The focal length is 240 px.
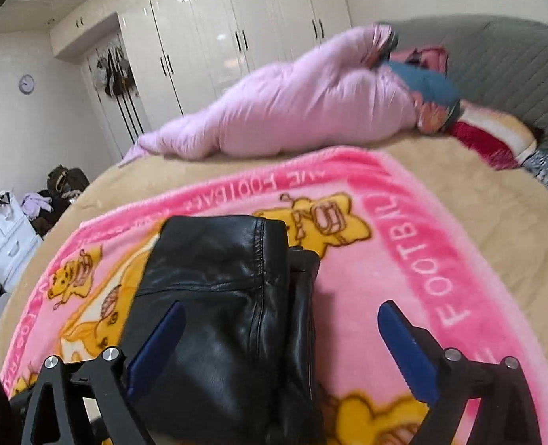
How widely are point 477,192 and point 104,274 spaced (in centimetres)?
87.3

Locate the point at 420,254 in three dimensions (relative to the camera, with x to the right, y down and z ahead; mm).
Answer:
(215, 45, 307)

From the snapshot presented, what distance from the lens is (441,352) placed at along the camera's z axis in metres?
0.06

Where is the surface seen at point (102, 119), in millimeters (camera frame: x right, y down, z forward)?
(-2437, -1497, 2596)

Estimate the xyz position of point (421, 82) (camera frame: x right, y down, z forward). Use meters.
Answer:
(0.508, -0.502, 0.632)

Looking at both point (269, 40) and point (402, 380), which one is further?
point (269, 40)

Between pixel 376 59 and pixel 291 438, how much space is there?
1070 mm

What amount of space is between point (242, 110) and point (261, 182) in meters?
0.28

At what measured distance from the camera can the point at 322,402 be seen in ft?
0.63

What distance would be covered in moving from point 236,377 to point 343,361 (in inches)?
5.45

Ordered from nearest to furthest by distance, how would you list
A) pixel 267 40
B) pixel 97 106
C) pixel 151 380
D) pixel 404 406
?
pixel 151 380 < pixel 404 406 < pixel 267 40 < pixel 97 106

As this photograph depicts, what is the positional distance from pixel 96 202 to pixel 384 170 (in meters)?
1.18

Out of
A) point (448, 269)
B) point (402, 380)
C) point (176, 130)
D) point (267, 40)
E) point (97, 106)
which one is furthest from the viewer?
point (97, 106)

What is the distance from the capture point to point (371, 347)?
22.5 cm

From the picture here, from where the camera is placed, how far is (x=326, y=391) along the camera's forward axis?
0.20 m

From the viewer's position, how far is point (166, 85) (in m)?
2.10

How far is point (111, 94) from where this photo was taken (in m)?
2.36

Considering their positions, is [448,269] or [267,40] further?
[267,40]

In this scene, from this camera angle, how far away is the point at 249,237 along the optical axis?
24.5cm

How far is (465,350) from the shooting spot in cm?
17.7

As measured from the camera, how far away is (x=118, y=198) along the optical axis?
0.86 metres

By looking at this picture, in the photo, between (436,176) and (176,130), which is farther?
(176,130)

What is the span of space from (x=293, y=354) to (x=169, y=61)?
9.063 feet
